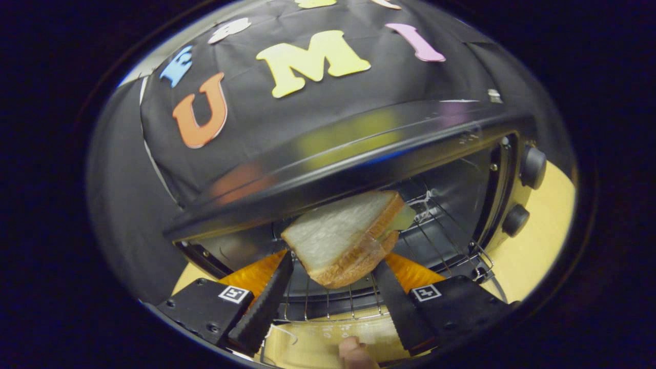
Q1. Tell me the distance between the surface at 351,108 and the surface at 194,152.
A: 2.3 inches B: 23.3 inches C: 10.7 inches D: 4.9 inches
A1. B

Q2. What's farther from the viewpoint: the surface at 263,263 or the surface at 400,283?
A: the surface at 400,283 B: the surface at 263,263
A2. B

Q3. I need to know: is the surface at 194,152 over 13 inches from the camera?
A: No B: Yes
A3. B

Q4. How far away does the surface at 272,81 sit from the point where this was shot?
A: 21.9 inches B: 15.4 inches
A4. B

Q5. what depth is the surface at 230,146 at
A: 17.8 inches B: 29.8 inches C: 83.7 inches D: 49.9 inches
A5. A

